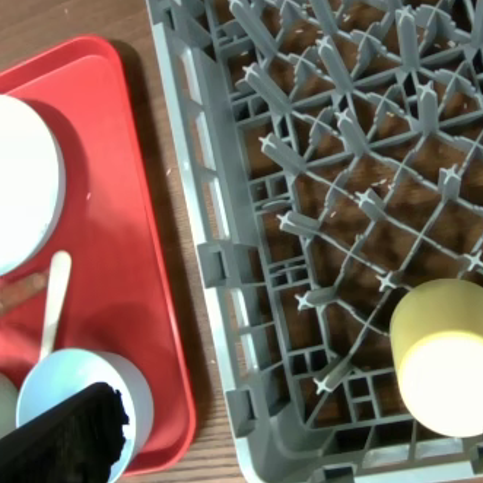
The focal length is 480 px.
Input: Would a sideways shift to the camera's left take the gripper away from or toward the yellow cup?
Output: away from
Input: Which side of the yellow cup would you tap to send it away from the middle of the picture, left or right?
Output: left
